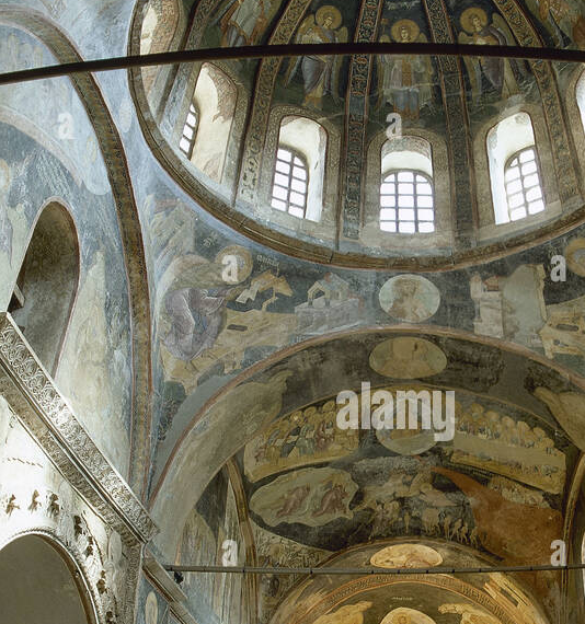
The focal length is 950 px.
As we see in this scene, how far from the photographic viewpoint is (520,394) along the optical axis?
15357 millimetres

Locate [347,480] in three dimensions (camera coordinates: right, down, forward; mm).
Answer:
(1203, 3674, 20353)

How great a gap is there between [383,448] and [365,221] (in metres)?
5.68

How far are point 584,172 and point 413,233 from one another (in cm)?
284

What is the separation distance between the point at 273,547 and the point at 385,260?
8.95 meters

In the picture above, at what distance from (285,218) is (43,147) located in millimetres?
5159

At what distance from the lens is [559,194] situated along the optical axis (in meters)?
14.3

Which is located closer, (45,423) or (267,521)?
(45,423)

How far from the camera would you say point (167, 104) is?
44.5 feet

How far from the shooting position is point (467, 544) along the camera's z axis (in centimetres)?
2182

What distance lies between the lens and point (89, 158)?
38.0 feet

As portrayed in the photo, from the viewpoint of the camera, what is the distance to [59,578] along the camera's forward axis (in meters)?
10.8

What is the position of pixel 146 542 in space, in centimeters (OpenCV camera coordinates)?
(-200, 317, 1289)

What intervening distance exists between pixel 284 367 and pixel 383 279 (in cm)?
210

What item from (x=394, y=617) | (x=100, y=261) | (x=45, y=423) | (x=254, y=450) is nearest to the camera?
(x=45, y=423)

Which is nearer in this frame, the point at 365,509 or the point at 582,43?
the point at 582,43

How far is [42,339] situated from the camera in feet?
36.8

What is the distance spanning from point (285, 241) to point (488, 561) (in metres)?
11.5

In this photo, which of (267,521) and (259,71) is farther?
(267,521)

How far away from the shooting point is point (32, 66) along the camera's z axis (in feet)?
32.7

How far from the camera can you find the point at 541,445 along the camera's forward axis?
17.5 metres

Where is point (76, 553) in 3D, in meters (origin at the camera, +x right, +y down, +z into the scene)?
(-2.45, 2.76, 10.79)

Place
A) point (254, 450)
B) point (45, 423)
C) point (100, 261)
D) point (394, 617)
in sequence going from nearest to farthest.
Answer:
point (45, 423), point (100, 261), point (254, 450), point (394, 617)
